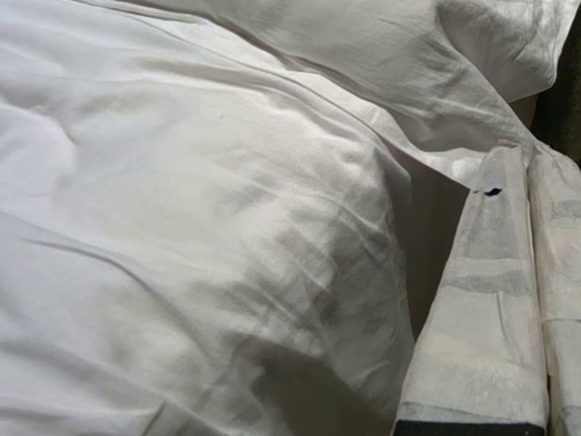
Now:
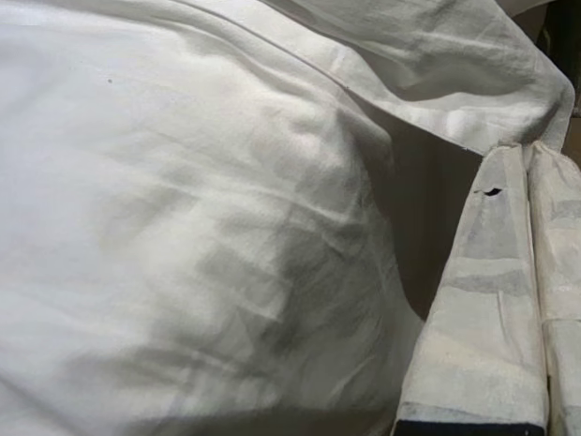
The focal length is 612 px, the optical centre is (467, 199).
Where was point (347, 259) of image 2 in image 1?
[375, 262]
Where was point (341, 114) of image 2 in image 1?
[377, 152]
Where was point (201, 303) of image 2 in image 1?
[276, 262]
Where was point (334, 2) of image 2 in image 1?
[375, 75]
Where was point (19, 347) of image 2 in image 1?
[158, 272]
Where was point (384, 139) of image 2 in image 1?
[406, 177]
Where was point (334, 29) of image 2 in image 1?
[373, 95]
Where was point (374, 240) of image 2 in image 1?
[394, 261]
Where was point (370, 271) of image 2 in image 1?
[390, 282]
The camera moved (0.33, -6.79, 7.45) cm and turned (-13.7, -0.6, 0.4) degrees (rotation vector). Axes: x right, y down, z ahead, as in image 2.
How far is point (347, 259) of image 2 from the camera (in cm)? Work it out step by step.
Match in image 1: (375, 262)
Lens distortion: small
Without the rotation = (375, 262) rotated by (13.7, 0.6, -0.4) degrees = (381, 116)
Parallax in y = 116 - 259 = -143 px
Pixels from centre = 116 - 199 = -83 px
Depth = (focal length × move down - pixels from centre × move ahead) / parallax = (612 × (-6.79) - (-83) × 7.45) / (-143) = (-4155.48 - (-618.35)) / (-143) = -3537.13 / (-143) = 24.7 cm
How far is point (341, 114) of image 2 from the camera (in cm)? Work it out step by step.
Match in image 1: (377, 152)
Lens distortion: small
Without the rotation = (377, 152) rotated by (13.7, 0.6, -0.4) degrees = (378, 0)
Parallax in y = 0 - 114 = -114 px
Pixels from centre = 0 - 199 = -199 px
Depth = (focal length × move down - pixels from centre × move ahead) / parallax = (612 × (-6.79) - (-199) × 7.45) / (-114) = (-4155.48 - (-1482.55)) / (-114) = -2672.93 / (-114) = 23.4 cm
